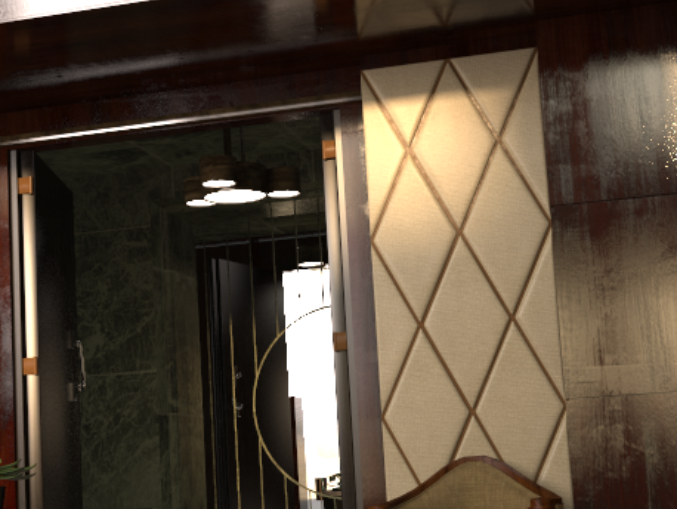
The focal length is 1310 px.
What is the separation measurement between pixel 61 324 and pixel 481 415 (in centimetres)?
189

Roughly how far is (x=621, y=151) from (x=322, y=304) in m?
2.50

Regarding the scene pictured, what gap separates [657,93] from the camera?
4143 millimetres

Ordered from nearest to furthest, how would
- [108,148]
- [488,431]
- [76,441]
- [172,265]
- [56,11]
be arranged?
[56,11] < [488,431] < [76,441] < [108,148] < [172,265]

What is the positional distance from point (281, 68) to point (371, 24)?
1.66 feet

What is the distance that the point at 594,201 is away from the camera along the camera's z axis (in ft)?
13.6

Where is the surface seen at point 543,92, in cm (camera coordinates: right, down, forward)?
(65, -52, 423)

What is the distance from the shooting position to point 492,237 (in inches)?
169

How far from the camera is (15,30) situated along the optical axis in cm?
405

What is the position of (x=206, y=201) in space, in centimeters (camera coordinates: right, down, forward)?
(-57, -22, 560)

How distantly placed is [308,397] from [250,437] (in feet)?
1.14

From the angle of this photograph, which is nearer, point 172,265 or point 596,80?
point 596,80

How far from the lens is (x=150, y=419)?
6.16m

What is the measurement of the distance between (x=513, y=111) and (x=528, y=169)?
201mm

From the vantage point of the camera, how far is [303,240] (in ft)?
21.1

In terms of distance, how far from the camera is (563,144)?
419 cm

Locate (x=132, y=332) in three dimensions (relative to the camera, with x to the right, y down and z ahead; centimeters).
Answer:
(-99, 37, 624)

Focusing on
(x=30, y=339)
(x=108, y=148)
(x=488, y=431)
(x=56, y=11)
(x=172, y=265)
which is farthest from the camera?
(x=172, y=265)

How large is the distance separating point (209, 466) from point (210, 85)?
2343 millimetres

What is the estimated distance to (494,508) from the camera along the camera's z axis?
4011mm

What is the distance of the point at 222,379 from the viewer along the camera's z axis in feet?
21.1

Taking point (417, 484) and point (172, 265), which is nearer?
point (417, 484)
